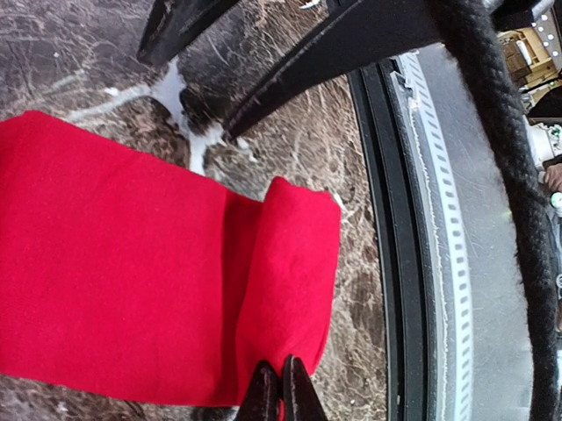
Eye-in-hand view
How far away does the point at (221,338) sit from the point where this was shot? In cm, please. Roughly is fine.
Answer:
9 cm
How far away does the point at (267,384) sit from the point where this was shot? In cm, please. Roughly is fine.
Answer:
7 cm
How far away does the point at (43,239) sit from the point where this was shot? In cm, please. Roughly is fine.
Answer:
7 cm
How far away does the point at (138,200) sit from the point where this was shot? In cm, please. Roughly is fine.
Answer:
9 cm
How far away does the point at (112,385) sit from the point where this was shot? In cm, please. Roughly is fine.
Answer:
7 cm
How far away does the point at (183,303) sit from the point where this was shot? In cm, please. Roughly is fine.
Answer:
9 cm
